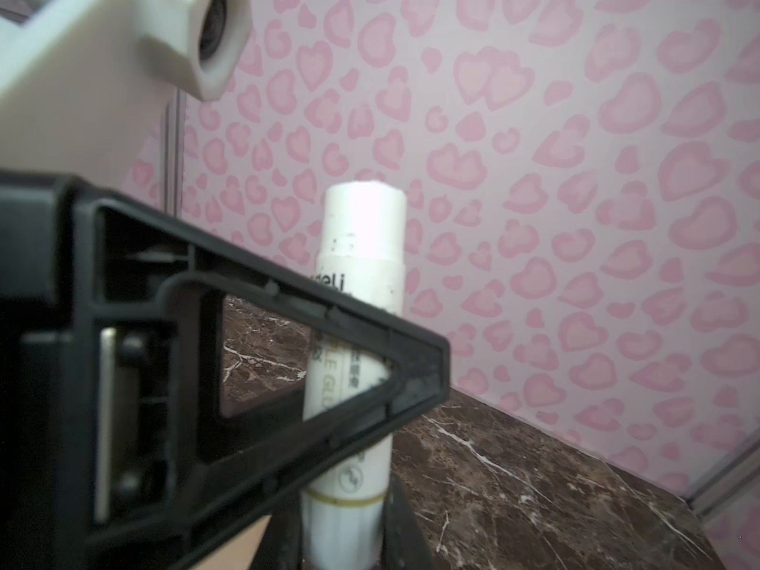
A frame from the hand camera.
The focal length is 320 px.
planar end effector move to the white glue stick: 7 millimeters to the right, then 58 millimeters up
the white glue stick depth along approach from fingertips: 12 millimeters
